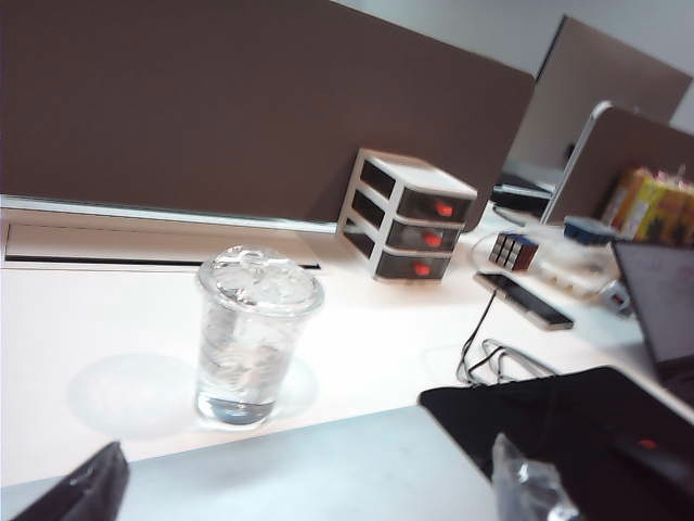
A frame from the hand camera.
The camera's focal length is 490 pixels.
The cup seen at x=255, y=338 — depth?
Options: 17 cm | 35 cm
35 cm
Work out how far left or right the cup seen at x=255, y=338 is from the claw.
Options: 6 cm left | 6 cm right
6 cm left
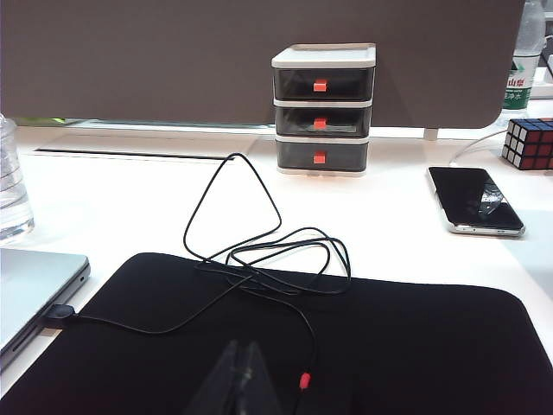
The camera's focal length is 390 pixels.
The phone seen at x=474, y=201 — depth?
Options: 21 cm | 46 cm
46 cm
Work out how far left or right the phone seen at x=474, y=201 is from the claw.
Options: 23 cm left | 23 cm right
23 cm right
